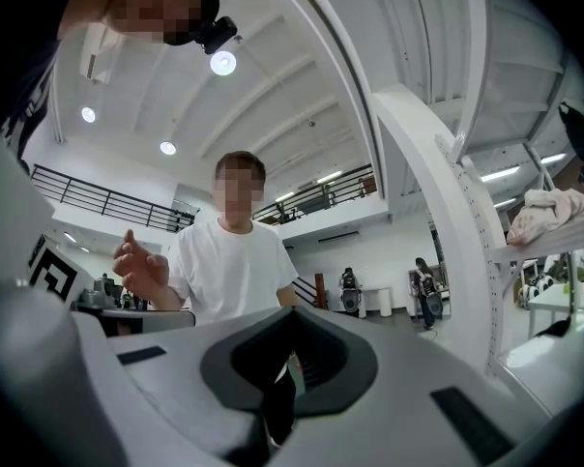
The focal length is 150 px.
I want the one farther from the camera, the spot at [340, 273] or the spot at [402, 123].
spot at [340, 273]
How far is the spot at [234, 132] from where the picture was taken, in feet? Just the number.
12.9
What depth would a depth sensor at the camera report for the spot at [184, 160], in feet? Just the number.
14.0
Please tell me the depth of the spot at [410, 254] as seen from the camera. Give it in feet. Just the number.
10.9
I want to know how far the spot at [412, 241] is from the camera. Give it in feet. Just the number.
10.9
